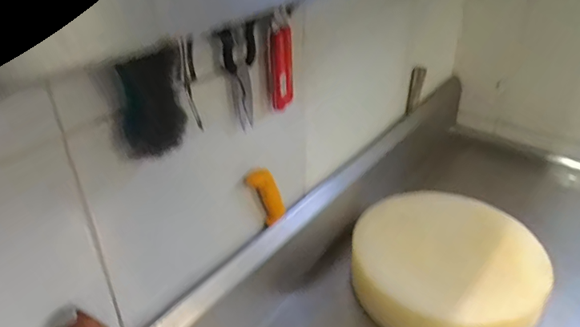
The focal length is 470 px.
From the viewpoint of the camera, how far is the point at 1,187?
57.6cm

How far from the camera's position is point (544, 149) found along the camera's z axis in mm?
1323

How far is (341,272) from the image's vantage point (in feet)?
3.043

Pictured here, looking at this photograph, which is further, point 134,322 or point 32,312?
point 134,322

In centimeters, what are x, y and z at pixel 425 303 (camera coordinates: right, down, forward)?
(24.7, 25.4, 84.6)

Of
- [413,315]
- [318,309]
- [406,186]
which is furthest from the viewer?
[406,186]

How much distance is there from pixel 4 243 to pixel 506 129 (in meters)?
1.297

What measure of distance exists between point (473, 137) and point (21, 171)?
1.139 metres

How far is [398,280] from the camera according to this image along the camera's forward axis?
2.845 feet

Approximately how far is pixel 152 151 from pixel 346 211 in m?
0.541

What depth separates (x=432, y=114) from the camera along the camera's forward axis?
4.283ft

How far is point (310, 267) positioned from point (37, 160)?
53.1cm

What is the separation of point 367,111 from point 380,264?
14.51 inches

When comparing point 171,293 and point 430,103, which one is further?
point 430,103

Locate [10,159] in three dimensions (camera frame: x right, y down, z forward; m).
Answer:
(-0.347, -0.004, 0.577)

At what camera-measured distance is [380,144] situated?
47.68 inches

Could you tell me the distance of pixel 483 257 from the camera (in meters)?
0.848

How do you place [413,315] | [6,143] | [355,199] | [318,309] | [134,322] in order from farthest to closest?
1. [355,199]
2. [318,309]
3. [413,315]
4. [134,322]
5. [6,143]

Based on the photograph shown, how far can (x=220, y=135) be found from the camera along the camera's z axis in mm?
663

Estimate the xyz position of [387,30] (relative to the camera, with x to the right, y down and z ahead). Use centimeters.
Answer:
(21.1, -29.0, 101.1)

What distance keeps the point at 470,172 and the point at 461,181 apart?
6.3 cm

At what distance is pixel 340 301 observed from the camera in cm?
90.9

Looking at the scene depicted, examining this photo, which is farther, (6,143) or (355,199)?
(355,199)
